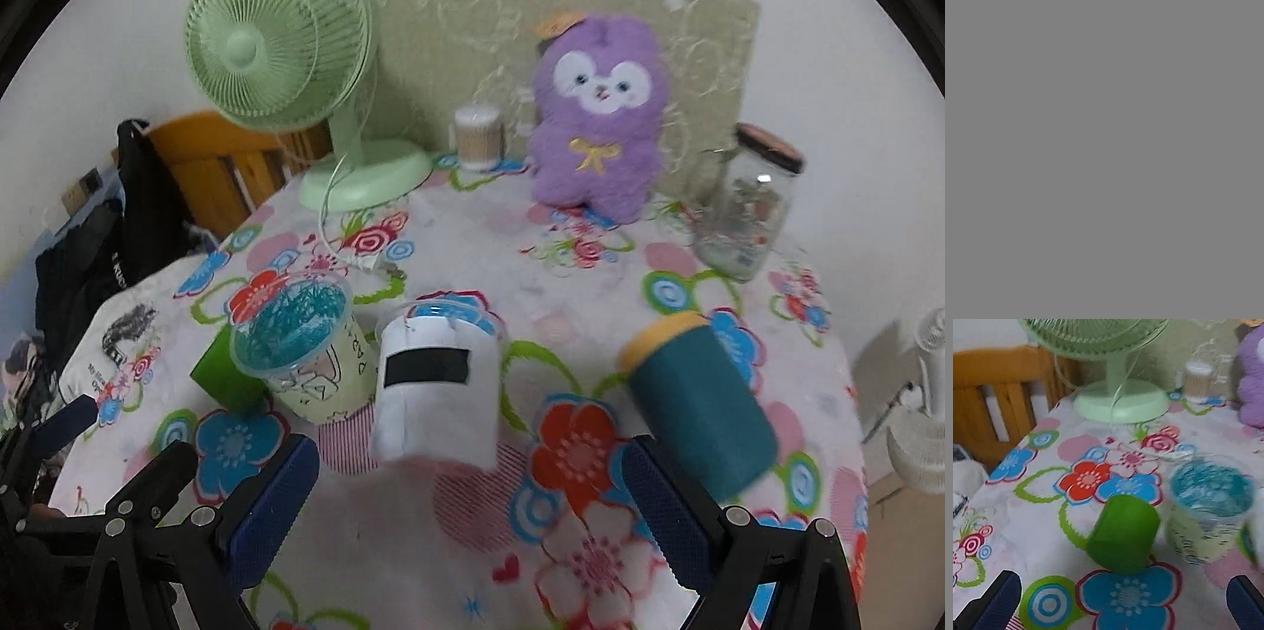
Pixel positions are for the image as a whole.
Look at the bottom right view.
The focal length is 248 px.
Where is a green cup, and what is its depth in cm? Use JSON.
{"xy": [1124, 533], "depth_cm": 18.0}
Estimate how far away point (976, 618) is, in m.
0.069
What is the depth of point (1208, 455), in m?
0.320
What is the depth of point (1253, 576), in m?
0.198
